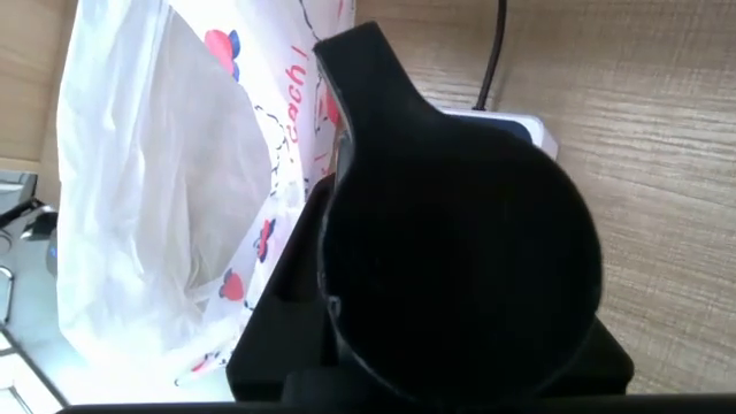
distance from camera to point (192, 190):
369 millimetres
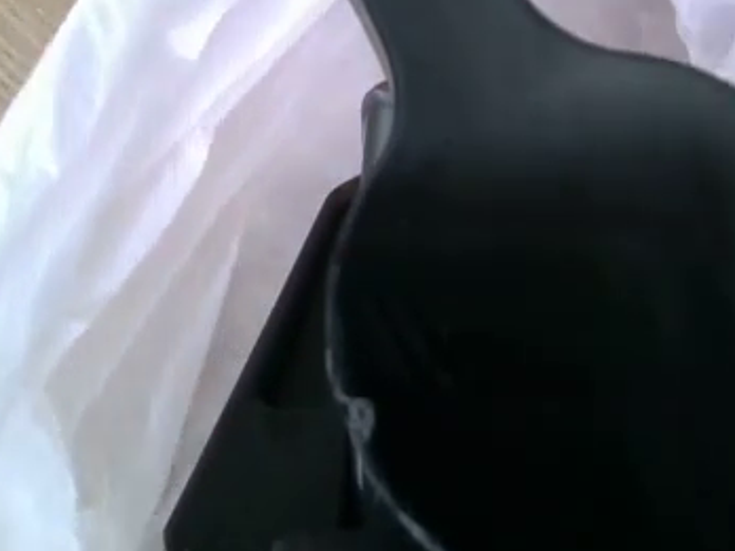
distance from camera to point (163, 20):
158 millimetres
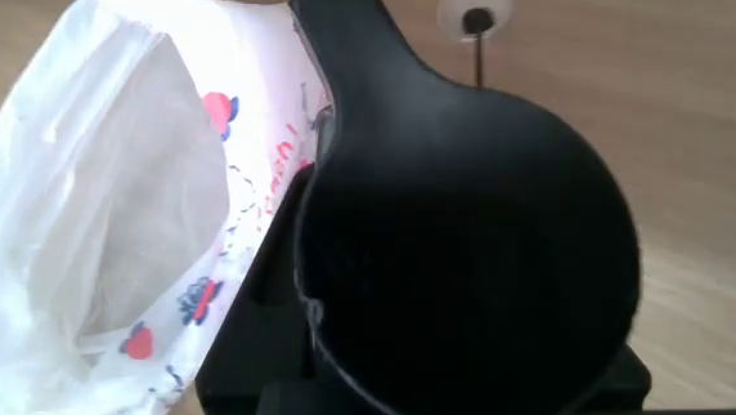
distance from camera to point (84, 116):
309 millimetres
